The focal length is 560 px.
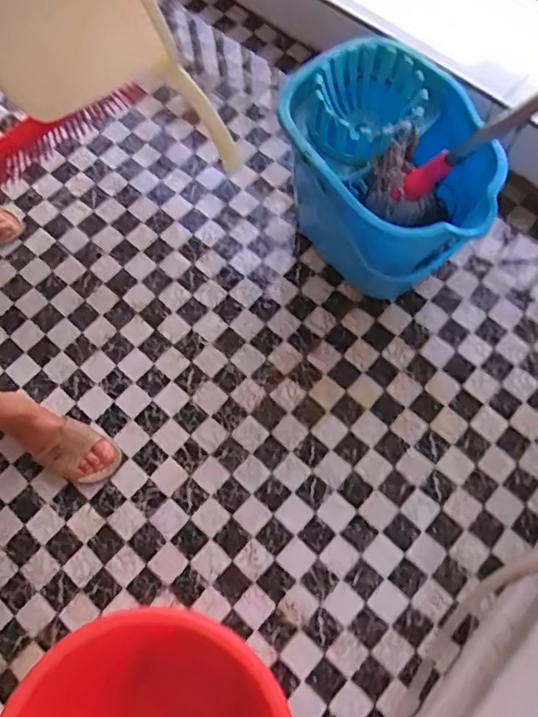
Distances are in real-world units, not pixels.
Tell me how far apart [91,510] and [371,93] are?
840mm

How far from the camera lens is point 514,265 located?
1.15 meters

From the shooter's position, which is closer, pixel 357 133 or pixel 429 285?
pixel 357 133

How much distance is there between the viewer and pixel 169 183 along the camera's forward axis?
3.928 ft

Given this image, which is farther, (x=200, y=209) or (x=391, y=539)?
(x=200, y=209)

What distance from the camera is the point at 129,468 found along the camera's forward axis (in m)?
0.97

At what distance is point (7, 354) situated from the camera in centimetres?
104.9

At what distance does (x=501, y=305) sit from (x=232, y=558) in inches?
26.33

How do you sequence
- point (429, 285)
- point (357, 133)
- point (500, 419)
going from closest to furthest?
point (357, 133)
point (500, 419)
point (429, 285)

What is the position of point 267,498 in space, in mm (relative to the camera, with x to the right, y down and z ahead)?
(-3, 235, 943)

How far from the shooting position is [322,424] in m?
0.99

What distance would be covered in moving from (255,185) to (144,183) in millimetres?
237

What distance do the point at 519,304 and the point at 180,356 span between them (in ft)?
2.11

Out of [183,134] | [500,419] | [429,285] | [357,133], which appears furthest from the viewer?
[183,134]

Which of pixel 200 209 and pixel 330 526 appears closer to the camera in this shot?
pixel 330 526

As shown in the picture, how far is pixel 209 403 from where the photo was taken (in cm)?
101.0

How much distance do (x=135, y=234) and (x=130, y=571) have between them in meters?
0.65

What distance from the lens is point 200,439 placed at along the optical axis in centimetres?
98.6

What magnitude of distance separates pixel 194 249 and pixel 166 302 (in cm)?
12.9

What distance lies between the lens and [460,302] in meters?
1.07

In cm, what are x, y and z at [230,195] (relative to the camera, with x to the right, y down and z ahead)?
(-8.0, -33.7, 116.3)

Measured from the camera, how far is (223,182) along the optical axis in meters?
1.17

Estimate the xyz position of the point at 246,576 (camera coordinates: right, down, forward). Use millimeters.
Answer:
(-36, 350, 905)
